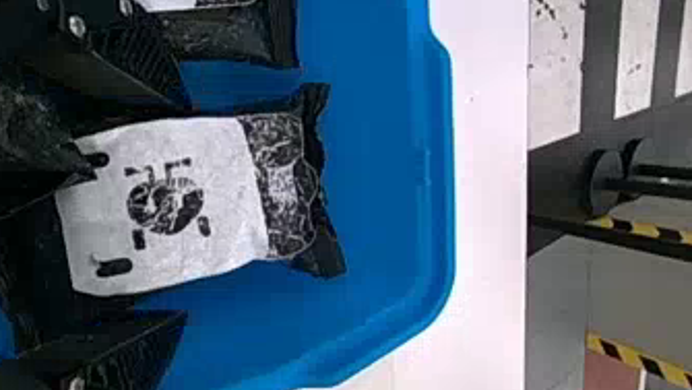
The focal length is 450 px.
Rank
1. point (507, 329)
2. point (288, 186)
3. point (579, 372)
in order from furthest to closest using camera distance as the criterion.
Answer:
1. point (579, 372)
2. point (507, 329)
3. point (288, 186)

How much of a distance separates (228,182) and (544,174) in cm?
187.6

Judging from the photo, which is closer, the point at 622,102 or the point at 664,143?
the point at 622,102

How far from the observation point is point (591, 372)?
8.063 feet

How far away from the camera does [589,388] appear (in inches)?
97.83

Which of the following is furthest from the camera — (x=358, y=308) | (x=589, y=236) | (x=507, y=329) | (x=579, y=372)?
(x=579, y=372)

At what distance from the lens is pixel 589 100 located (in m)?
1.95

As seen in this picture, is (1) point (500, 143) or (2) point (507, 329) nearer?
(1) point (500, 143)

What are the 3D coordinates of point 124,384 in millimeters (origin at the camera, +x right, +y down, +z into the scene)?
(-63, 54, 124)

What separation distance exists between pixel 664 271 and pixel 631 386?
1380 mm

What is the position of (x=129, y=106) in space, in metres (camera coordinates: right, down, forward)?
(-0.075, -0.031, 0.153)

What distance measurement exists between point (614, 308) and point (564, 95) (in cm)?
109.5

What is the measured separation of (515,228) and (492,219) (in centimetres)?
3.3

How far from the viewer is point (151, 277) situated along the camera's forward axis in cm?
14.6

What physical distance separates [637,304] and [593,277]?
0.21 meters

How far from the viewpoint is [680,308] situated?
1926 millimetres

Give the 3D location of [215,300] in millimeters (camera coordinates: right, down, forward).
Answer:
(-56, 45, 190)

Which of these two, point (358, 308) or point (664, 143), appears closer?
point (358, 308)

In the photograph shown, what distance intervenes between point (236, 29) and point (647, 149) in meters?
2.77

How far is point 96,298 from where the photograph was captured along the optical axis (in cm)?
14.4

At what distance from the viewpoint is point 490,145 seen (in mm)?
322

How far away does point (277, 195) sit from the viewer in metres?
0.17

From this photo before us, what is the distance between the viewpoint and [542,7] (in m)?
1.62
